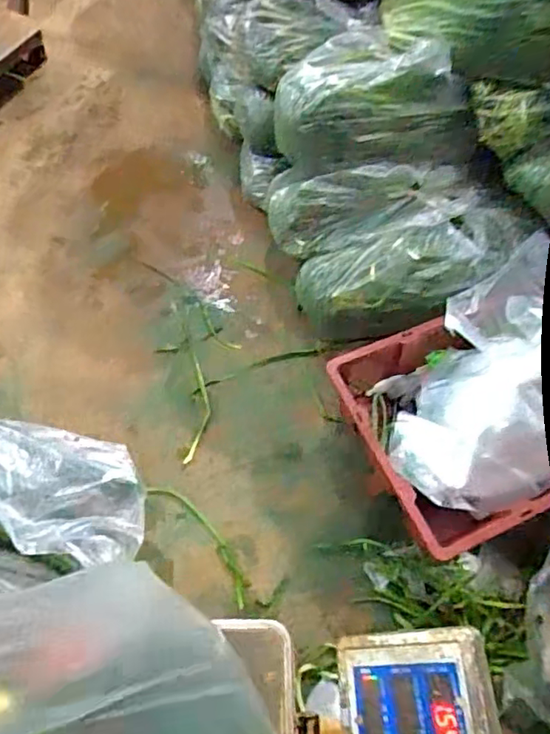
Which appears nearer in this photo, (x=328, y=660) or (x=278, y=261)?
(x=328, y=660)

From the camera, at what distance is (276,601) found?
89.2 cm

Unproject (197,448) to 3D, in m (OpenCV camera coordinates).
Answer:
(-0.135, 0.143, 1.014)

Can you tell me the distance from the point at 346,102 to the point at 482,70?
251mm

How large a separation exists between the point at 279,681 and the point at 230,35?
1.246 m

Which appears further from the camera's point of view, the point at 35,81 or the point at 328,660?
the point at 35,81

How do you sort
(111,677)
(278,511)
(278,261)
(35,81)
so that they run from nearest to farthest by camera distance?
(111,677) < (278,511) < (278,261) < (35,81)

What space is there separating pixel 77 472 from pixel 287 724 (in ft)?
1.589

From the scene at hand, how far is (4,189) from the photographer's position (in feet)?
4.143

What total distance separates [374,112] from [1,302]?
2.577 feet

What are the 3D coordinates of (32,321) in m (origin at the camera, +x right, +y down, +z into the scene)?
(-0.466, -0.087, 1.111)

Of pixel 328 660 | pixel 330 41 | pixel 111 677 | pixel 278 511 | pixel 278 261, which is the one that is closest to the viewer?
pixel 111 677

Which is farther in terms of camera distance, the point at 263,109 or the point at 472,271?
the point at 263,109

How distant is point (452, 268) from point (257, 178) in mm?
484

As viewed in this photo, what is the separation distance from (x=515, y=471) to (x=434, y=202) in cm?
49.0

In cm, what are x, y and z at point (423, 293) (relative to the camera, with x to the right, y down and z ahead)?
(26.4, -13.1, 103.1)

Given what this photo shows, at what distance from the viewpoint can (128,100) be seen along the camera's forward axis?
4.862 ft

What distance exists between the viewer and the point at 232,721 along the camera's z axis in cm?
62.9

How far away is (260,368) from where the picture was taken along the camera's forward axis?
109.0cm

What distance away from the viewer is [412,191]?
1.058 m

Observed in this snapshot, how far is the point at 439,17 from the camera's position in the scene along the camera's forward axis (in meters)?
1.009

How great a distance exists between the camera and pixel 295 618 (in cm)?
89.8

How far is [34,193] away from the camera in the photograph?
125.2 cm
